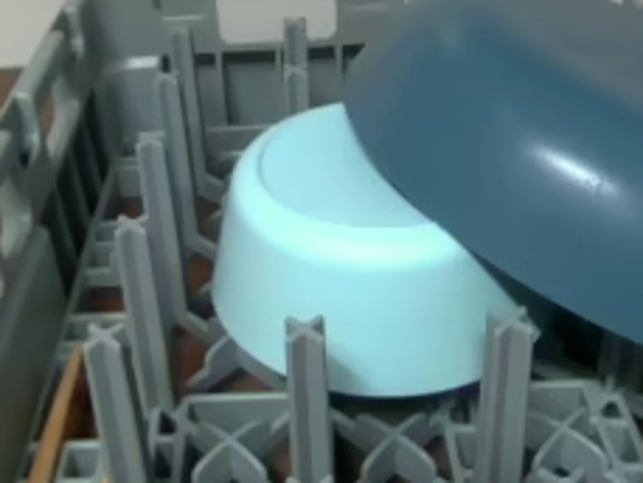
Prompt: Need to know the nearer one: the spot at (616, 102) or the spot at (543, 411).
A: the spot at (543, 411)
B: the spot at (616, 102)
Response: B

Prompt: Distance of the spot at (366, 372) from the lens?
A: 90.8 cm
B: 15.2 cm
C: 27.6 cm
D: 50.0 cm
Response: C

Prompt: Tell me the distance from the camera to the spot at (635, 408).
A: 15.8 cm
B: 31.5 cm
C: 8.0 cm
Response: B

Prompt: Tell me the distance from the viewpoint to the spot at (175, 265).
A: 126.5 cm
B: 35.8 cm
C: 67.3 cm
Response: B

Prompt: In terms of depth, which comes first from the camera: the spot at (425, 217) or the spot at (276, 411)?
A: the spot at (425, 217)
B: the spot at (276, 411)
Response: A

